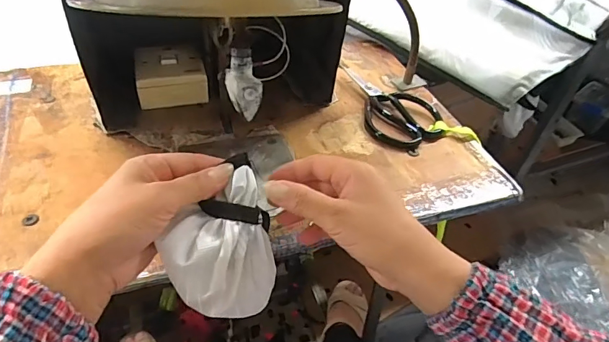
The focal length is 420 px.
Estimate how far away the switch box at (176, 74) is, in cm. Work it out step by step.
Edges: (135, 77), (207, 77)
True span ~ 9.6 cm
Span in pixels = 207 - 135 = 72 px
Distance = focal length * true span / span in pixels = 420 * 9.6 / 72 = 56.0 cm
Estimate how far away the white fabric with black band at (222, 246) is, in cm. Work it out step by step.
Edges: (234, 155), (234, 319)
True span ~ 12.2 cm
Span in pixels = 319 - 155 = 164 px
Distance = focal length * true span / span in pixels = 420 * 12.2 / 164 = 31.2 cm
